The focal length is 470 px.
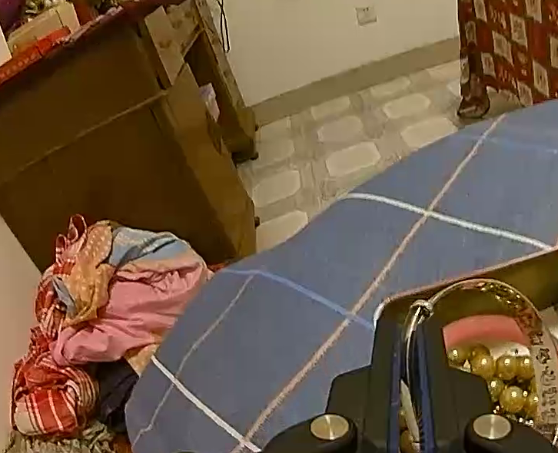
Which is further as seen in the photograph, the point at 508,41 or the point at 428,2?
the point at 428,2

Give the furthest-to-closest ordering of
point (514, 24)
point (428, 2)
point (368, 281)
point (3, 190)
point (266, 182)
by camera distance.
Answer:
1. point (428, 2)
2. point (266, 182)
3. point (3, 190)
4. point (514, 24)
5. point (368, 281)

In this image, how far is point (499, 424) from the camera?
7.1 cm

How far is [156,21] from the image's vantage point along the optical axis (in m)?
1.038

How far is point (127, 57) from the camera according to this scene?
95.5 centimetres

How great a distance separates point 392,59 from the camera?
2131mm

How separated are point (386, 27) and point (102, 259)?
1696mm

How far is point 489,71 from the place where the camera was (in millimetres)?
1292

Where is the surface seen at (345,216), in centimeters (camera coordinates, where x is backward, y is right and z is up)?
(-33.2, 4.7, 0.7)

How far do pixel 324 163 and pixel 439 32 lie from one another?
0.982m

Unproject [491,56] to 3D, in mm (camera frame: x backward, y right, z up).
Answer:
(-1231, 609, 510)

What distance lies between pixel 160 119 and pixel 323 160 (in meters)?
0.862

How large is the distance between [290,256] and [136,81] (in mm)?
815

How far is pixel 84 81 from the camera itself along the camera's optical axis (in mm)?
969

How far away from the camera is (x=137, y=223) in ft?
3.862

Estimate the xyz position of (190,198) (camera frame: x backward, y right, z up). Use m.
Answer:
(-1.145, -0.217, 0.066)

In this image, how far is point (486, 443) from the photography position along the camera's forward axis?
6.7cm

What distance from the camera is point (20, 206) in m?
1.127

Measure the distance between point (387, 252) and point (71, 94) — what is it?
0.941 metres

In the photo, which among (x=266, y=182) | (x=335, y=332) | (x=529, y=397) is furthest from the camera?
(x=266, y=182)

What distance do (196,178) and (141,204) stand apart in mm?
161

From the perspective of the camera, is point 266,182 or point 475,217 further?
point 266,182

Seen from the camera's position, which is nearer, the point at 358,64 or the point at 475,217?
the point at 475,217
